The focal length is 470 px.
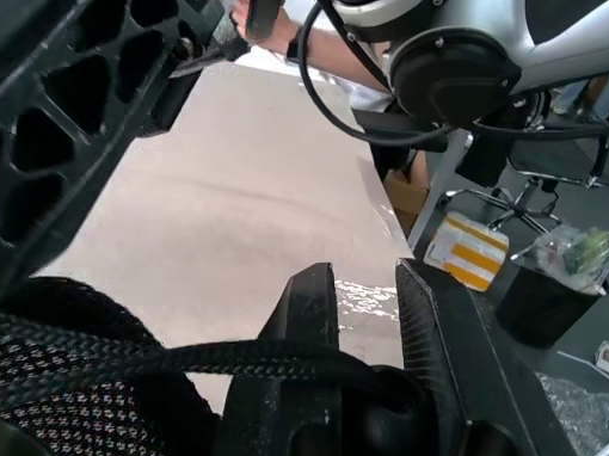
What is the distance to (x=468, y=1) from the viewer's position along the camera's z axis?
0.702ft

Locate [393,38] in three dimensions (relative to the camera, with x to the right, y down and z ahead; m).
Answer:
(0.042, -0.089, 0.223)

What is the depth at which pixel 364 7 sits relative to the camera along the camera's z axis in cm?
20.8

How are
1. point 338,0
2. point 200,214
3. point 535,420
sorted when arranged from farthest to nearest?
point 200,214 > point 338,0 > point 535,420

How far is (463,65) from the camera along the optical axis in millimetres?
223

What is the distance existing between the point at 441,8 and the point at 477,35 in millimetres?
20

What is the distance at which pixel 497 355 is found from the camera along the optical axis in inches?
2.54

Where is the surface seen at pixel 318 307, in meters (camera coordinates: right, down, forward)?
(0.002, 0.013, 0.075)

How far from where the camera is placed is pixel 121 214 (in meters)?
0.293

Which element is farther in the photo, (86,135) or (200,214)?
(200,214)

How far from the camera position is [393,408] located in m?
0.064

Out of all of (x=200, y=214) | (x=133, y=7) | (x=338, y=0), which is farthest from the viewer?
(x=200, y=214)

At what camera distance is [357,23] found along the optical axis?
0.707 feet

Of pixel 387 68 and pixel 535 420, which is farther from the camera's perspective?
pixel 387 68

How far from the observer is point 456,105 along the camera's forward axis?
24.3 cm

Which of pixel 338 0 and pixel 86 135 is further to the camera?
pixel 338 0

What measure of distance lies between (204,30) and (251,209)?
0.792 feet

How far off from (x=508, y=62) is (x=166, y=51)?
0.194m

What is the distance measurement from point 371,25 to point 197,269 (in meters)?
0.157

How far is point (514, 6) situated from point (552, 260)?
44.67 inches

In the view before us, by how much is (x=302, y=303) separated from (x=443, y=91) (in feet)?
0.628

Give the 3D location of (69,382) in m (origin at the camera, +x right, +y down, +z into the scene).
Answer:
(-0.030, 0.020, 0.060)

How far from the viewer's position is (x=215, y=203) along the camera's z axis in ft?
1.080
